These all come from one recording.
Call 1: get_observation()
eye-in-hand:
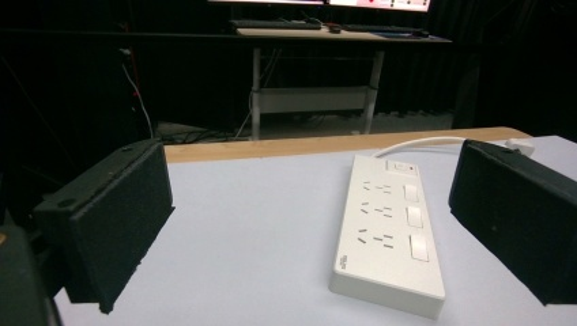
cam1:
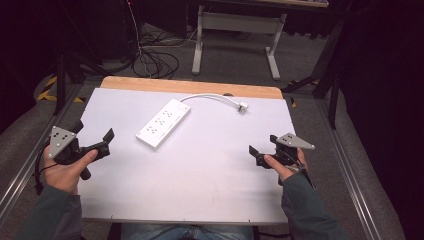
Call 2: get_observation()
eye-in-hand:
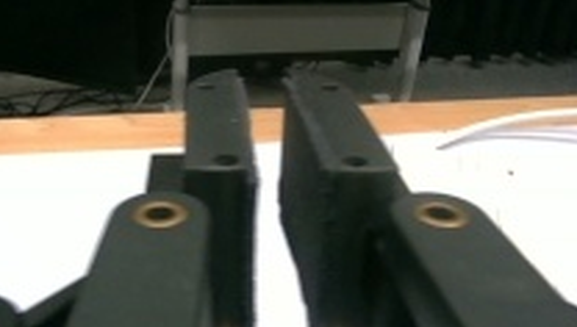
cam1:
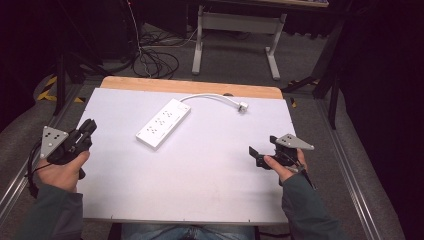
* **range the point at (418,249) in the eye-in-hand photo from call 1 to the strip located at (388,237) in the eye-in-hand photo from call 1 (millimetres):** 27
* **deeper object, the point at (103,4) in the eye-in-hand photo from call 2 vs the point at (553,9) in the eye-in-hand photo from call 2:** point at (553,9) in the eye-in-hand photo from call 2
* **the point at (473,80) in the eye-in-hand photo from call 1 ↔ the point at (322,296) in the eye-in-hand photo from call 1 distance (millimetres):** 1447
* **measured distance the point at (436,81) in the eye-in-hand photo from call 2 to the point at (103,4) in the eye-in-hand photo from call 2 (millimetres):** 1317
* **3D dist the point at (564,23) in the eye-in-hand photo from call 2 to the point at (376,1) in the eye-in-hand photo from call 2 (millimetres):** 895
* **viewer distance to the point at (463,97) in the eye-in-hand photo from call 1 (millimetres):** 1410
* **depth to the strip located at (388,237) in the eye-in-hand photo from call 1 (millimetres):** 273
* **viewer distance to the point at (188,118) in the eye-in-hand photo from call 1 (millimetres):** 2011
